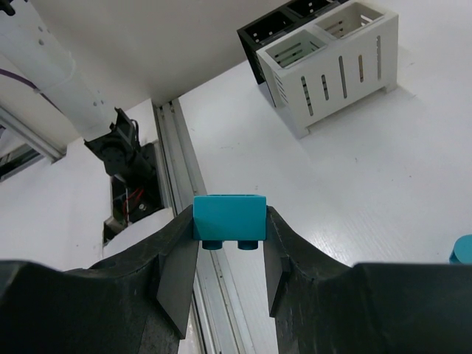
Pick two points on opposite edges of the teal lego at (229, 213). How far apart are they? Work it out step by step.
Real span ≈ 1.9 cm
Opposite edges: (229, 195), (229, 240)
Span in pixels = 240 - 195 = 45 px
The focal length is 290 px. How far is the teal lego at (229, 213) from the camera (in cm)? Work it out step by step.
Depth = focal length × real span / span in pixels = 290 × 1.9 / 45 = 12.2 cm
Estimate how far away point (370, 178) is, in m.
0.411
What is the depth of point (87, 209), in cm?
60.2
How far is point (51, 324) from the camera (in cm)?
4.0
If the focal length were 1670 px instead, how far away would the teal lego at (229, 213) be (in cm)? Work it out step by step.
Depth = focal length × real span / span in pixels = 1670 × 1.9 / 45 = 70.5 cm
